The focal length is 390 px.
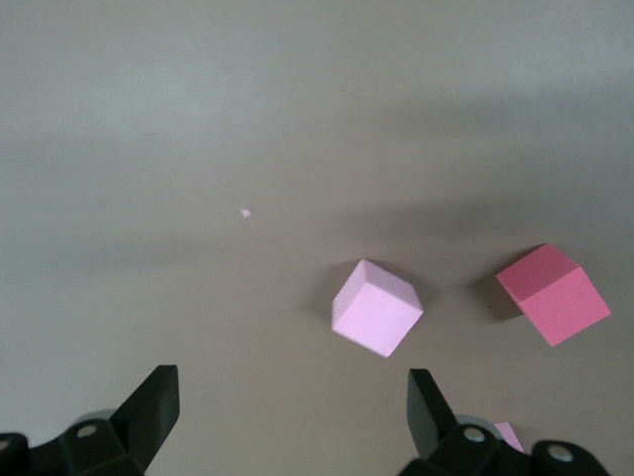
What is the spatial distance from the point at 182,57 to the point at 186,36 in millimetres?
18

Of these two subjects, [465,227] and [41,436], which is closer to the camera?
[465,227]

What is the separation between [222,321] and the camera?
44.2 centimetres

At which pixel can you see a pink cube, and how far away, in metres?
(375, 308), 0.360 metres

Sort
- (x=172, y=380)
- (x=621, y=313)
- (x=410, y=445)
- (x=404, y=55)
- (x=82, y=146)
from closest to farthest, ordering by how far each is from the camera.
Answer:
1. (x=172, y=380)
2. (x=404, y=55)
3. (x=82, y=146)
4. (x=621, y=313)
5. (x=410, y=445)

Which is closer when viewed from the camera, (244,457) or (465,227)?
(465,227)

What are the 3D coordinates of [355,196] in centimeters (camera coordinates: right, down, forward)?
(3.8, -4.1, 38.8)

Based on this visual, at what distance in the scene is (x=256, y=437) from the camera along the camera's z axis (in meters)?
0.50

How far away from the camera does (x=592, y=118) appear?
353 millimetres

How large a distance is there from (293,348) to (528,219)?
28.7cm

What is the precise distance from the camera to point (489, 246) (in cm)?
39.8

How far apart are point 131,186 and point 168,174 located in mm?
42

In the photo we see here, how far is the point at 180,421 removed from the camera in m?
0.49

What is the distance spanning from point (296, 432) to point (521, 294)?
31.9 centimetres

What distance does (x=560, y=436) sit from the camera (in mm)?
471

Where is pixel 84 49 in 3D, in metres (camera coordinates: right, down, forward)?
(-0.213, -0.172, 0.356)

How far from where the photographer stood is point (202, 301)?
435 mm

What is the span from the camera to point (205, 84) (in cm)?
36.0
